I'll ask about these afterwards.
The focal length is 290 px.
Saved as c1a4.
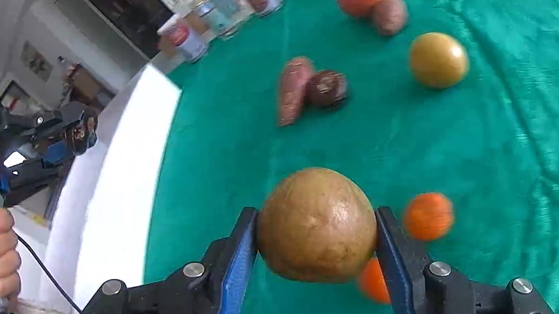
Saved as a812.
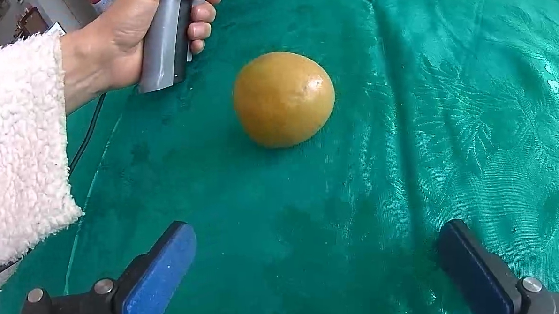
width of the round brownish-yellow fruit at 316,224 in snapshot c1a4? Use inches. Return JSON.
{"value_in": 1.8}

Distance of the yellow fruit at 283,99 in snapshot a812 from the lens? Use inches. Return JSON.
{"value_in": 5.1}

